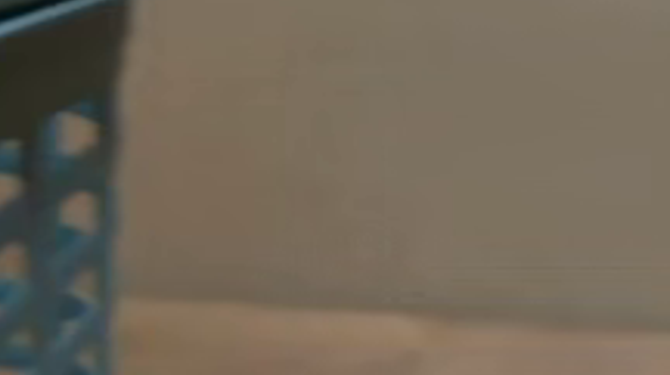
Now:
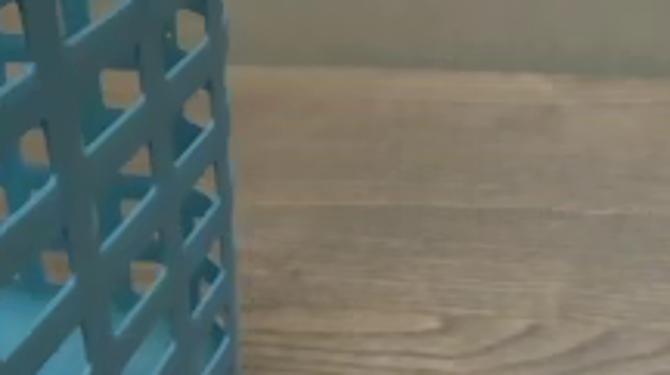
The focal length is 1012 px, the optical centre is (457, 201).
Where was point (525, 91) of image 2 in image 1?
[388, 333]
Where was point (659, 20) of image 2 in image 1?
[513, 269]
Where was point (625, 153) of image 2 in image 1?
out of view
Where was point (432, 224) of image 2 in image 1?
out of view
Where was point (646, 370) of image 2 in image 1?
out of view
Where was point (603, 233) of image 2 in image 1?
out of view
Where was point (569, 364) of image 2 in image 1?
out of view
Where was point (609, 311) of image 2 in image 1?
out of view
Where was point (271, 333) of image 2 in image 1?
out of view
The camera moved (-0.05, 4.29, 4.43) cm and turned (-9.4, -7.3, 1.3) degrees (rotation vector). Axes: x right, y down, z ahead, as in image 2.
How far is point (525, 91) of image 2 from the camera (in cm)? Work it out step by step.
In image 1: (388, 333)
Lens distortion: small
Corrected for the turn = (388, 333) rotated by (9.4, 7.3, -1.3) degrees = (519, 166)
Parallax in y = 166 - 91 = 75 px
Pixels from centre = 166 - 201 = -35 px
Depth = (focal length * move down - pixels from centre * move ahead) / parallax = (1012 * 4.29 - (-35) * 4.43) / 75 = (4341.48 - (-155.05)) / 75 = 4496.53 / 75 = 60.0 cm
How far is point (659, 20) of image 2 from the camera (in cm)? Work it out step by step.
In image 1: (513, 269)
Lens distortion: small
Corrected for the turn = (513, 269) rotated by (9.4, 7.3, -1.3) degrees = (644, 99)
Parallax in y = 99 - 20 = 79 px
Pixels from centre = 99 - 201 = -102 px
Depth = (focal length * move down - pixels from centre * move ahead) / parallax = (1012 * 4.29 - (-102) * 4.43) / 79 = (4341.48 - (-451.86)) / 79 = 4793.34 / 79 = 60.7 cm
